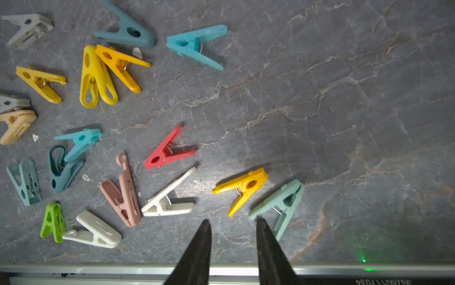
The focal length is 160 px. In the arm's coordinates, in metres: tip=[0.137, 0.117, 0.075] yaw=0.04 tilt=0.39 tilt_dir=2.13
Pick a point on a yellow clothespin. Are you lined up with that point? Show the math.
Yellow clothespin: pixel (250, 182)
Where the gripper would land: (243, 188)
Offset right in the image ≈ 0.005 m
Offset up in the image ≈ 0.004 m
Image right, in the arm's axes = (cos(yaw), sin(yaw)) = (cos(0.04), sin(0.04)) = (0.999, 0.040)
Image up, in the arm's axes = (-sin(yaw), cos(yaw)) = (-0.040, 0.999)
Move = offset right · image right + offset up · image up = 0.005 · (0.999, 0.040) + 0.004 · (-0.040, 0.999) = (0.005, 0.004) m
New position = tip + move = (0.137, 0.117) + (0.005, 0.004) = (0.142, 0.121) m
Length of the move = √(0.005² + 0.004²) = 0.006 m
Lined up (within 0.02 m)? 0.006 < 0.02, so yes
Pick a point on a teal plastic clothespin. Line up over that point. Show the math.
Teal plastic clothespin: pixel (133, 35)
Where the gripper would land: (243, 188)
Offset right in the image ≈ -0.109 m
Offset up in the image ≈ 0.133 m
Image right, in the arm's axes = (cos(yaw), sin(yaw)) = (cos(0.04), sin(0.04)) = (0.999, 0.040)
Image up, in the arm's axes = (-sin(yaw), cos(yaw)) = (-0.040, 0.999)
Move = offset right · image right + offset up · image up = -0.109 · (0.999, 0.040) + 0.133 · (-0.040, 0.999) = (-0.114, 0.129) m
New position = tip + move = (0.137, 0.117) + (-0.114, 0.129) = (0.023, 0.246) m
Length of the move = √((-0.114)² + 0.129²) = 0.172 m
Lined up before moving (within 0.02 m)? 0.172 ≥ 0.02, so no
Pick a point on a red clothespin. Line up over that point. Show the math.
Red clothespin: pixel (161, 156)
Where the gripper would land: (243, 188)
Offset right in the image ≈ -0.084 m
Offset up in the image ≈ 0.024 m
Image right, in the arm's axes = (cos(yaw), sin(yaw)) = (cos(0.04), sin(0.04)) = (0.999, 0.040)
Image up, in the arm's axes = (-sin(yaw), cos(yaw)) = (-0.040, 0.999)
Move = offset right · image right + offset up · image up = -0.084 · (0.999, 0.040) + 0.024 · (-0.040, 0.999) = (-0.085, 0.021) m
New position = tip + move = (0.137, 0.117) + (-0.085, 0.021) = (0.052, 0.138) m
Length of the move = √((-0.085)² + 0.021²) = 0.088 m
Lined up before moving (within 0.02 m)? 0.088 ≥ 0.02, so no
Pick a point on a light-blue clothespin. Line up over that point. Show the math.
Light-blue clothespin: pixel (185, 43)
Where the gripper would land: (243, 188)
Offset right in the image ≈ -0.057 m
Offset up in the image ≈ 0.125 m
Image right, in the arm's axes = (cos(yaw), sin(yaw)) = (cos(0.04), sin(0.04)) = (0.999, 0.040)
Image up, in the arm's axes = (-sin(yaw), cos(yaw)) = (-0.040, 0.999)
Move = offset right · image right + offset up · image up = -0.057 · (0.999, 0.040) + 0.125 · (-0.040, 0.999) = (-0.062, 0.123) m
New position = tip + move = (0.137, 0.117) + (-0.062, 0.123) = (0.075, 0.240) m
Length of the move = √((-0.062)² + 0.123²) = 0.138 m
Lined up before moving (within 0.02 m)? 0.138 ≥ 0.02, so no
